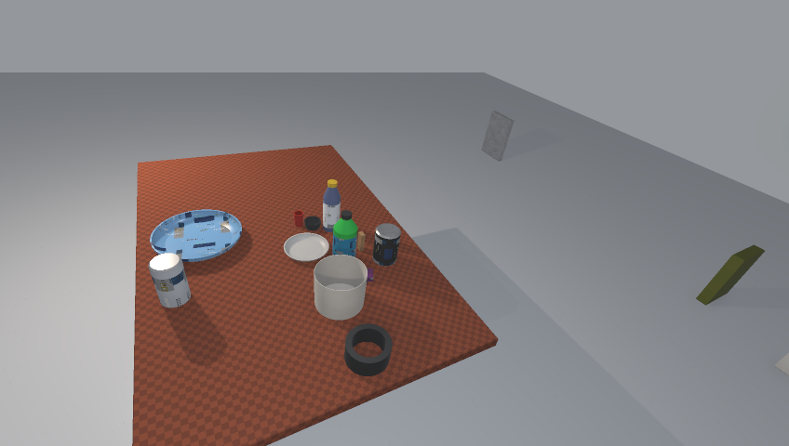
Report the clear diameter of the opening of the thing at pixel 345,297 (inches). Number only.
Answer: 5.0
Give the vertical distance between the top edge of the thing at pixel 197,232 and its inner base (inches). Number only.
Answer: 1.1
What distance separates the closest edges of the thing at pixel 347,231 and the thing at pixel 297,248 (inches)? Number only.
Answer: 0.6
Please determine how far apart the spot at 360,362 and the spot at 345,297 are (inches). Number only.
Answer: 6.2
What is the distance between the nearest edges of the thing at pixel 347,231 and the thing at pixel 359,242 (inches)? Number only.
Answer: 0.9
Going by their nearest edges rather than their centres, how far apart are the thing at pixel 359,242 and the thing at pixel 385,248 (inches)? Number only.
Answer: 1.3
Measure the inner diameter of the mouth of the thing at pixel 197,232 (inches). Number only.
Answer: 9.0
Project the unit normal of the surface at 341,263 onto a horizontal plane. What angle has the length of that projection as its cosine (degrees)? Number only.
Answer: 1
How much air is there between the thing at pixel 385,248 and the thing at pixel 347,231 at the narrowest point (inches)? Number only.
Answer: 2.0
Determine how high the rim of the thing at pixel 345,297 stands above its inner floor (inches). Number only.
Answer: 4.0
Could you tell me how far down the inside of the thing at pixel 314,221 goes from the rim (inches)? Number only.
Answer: 0.8
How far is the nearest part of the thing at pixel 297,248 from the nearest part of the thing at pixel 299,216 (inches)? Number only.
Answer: 2.1
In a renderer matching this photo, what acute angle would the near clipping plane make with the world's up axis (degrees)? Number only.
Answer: 35
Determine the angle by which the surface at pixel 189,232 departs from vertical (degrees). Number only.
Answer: 90
